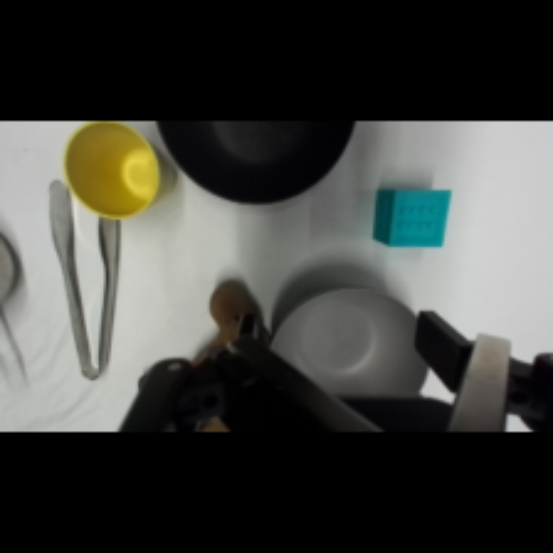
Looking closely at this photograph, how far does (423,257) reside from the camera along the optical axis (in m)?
0.350

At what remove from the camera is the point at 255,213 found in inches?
13.23

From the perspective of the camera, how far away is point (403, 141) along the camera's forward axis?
1.042ft

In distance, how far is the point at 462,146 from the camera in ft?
1.048

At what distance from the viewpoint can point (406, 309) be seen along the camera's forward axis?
0.305 metres

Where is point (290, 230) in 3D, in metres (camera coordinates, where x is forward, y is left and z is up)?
(0.341, -0.014, 0.057)

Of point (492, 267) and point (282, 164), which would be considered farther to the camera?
point (492, 267)

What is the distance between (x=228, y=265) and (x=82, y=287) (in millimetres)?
177

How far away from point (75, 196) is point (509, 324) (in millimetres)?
493

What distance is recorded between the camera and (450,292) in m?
0.361

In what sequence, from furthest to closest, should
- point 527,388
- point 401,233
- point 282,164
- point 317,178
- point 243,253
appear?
point 243,253, point 282,164, point 401,233, point 317,178, point 527,388

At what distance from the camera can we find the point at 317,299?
35.6 centimetres

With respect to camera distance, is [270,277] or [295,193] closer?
[295,193]

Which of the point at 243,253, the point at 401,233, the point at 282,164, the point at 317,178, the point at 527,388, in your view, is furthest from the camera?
the point at 243,253

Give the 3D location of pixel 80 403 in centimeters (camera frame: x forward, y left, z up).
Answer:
(39.8, 26.3, -16.5)

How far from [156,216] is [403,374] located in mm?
335

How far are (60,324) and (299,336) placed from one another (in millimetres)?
296

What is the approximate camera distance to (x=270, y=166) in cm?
31.9

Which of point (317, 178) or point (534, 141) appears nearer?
point (317, 178)

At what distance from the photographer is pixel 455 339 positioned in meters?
0.116

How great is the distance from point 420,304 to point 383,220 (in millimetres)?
126

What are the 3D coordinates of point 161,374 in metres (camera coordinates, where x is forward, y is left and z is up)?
(0.098, 0.038, -0.031)

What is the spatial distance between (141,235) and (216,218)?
8.8 centimetres
